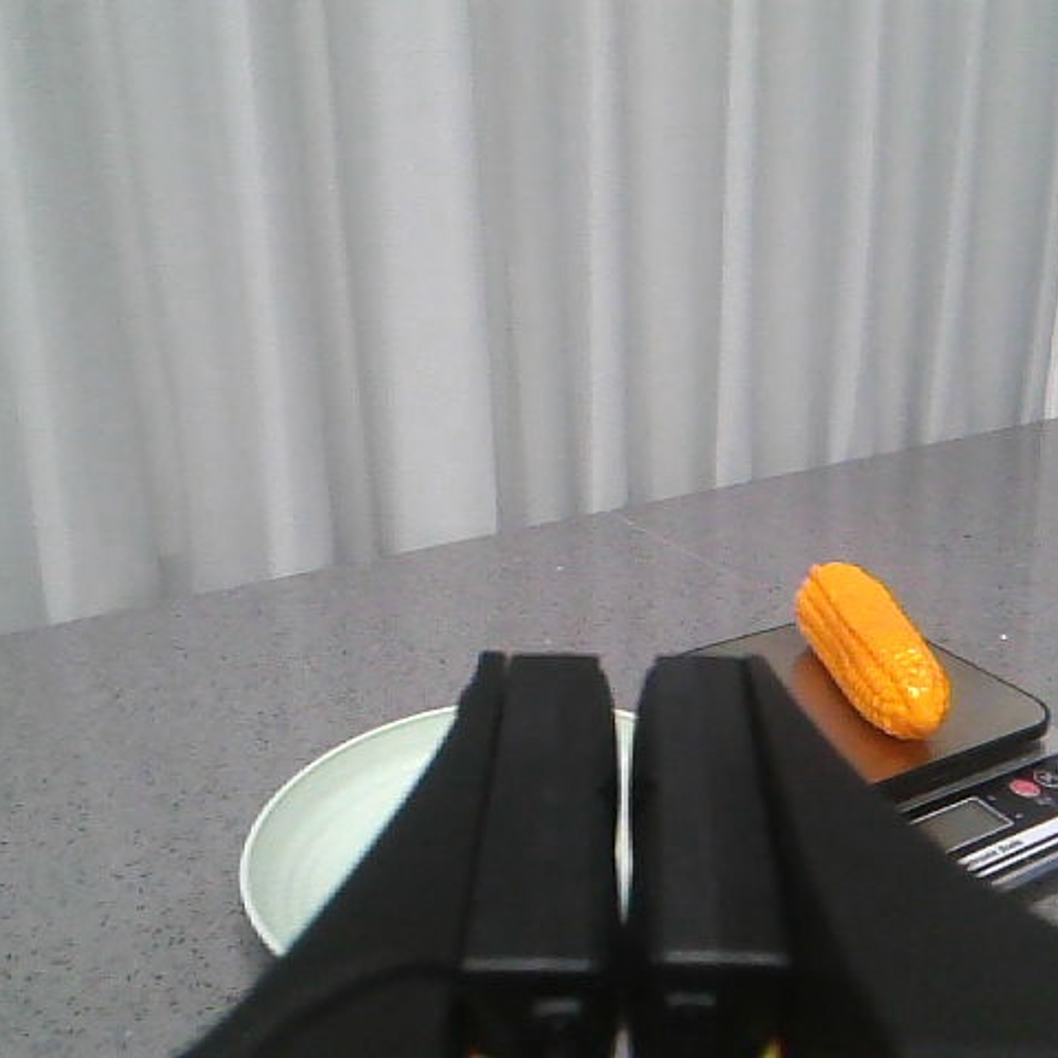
After exchanging the two side halves of this picture, would the right half contain the corn at pixel column 856, row 627?

no

Which image direction, right or left, takes a centred tool toward the plate at pixel column 322, row 821?

left

